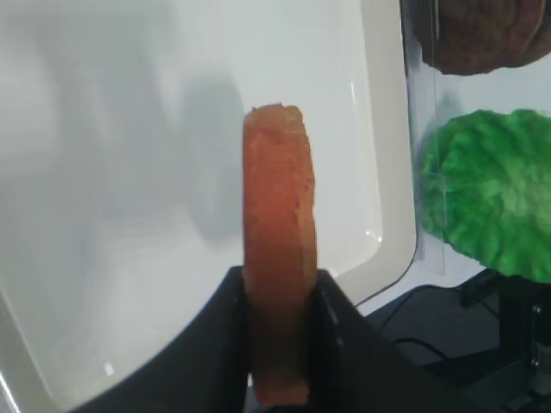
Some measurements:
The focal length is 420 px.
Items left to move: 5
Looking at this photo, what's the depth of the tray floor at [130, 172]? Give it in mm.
214 millimetres
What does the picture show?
A dark gripper holds a long orange-red object over a white tray.
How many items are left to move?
There are 5 items left to move.
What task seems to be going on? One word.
Sorting
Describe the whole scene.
A dark gripper at the bottom holds a long orange-red object above a shiny white tray. To the right, past the tray's rim, are a bright green ruffled item and a brown rounded one. Some dark equipment and a cable sit at the lower right.
